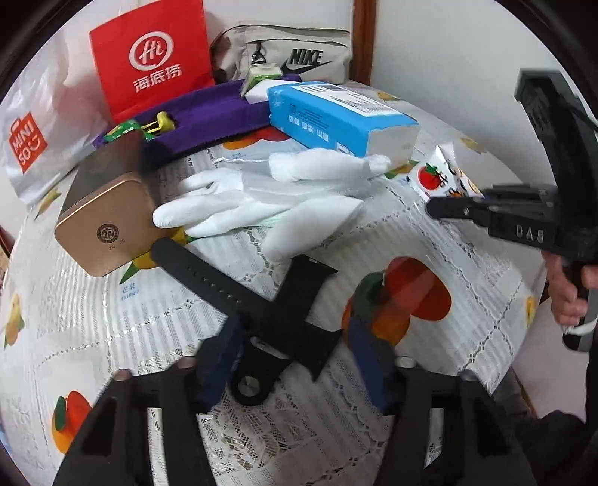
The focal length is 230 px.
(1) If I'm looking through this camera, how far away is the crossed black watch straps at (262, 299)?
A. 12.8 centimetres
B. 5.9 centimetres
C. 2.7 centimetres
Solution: A. 12.8 centimetres
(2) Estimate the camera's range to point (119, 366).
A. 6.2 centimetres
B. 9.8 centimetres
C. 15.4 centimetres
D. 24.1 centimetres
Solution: B. 9.8 centimetres
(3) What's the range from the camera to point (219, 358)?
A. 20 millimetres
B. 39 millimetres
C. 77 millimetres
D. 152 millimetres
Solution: C. 77 millimetres
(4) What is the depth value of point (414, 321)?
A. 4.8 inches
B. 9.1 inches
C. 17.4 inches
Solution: A. 4.8 inches
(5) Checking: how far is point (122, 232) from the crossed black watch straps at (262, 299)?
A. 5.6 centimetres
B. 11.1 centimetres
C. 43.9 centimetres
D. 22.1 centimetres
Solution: B. 11.1 centimetres
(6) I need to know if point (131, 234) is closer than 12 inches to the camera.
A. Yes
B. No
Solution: A. Yes
